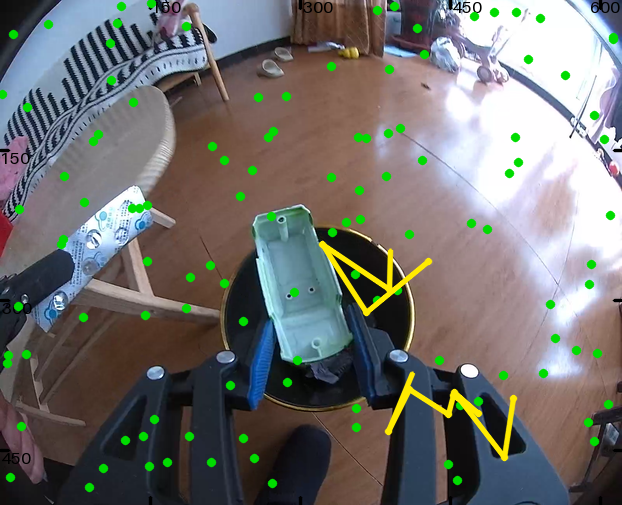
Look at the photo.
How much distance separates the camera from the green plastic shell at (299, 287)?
11.1 centimeters

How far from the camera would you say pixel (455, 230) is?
58.2 centimeters

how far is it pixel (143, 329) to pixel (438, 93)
166.2 centimeters

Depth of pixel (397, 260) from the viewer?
56.4 centimeters

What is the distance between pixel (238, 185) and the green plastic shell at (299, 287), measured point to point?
70.2 centimeters

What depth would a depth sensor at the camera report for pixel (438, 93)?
93.8 centimeters

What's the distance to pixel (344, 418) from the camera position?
42.1 centimeters

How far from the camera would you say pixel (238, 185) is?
72.6 centimeters

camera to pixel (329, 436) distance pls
40.5 centimeters

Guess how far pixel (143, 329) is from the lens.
54.0 centimeters

